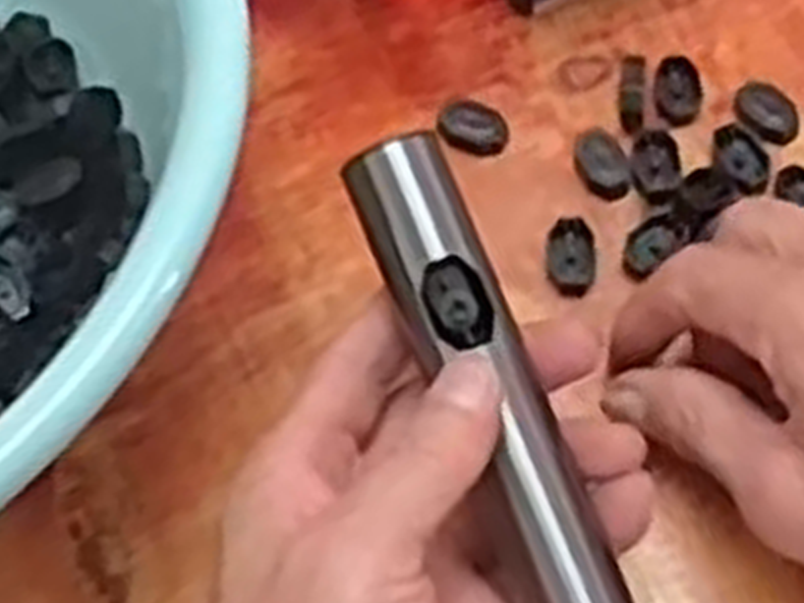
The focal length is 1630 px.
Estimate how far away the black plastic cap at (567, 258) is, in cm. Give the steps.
Edges: (570, 217), (570, 299)
Physical span: about 2.4 cm
Apparent span = 299 - 217 = 82 px
Distance from the camera = focal length * physical span / apparent span = 1630 * 2.4 / 82 = 47.7 cm
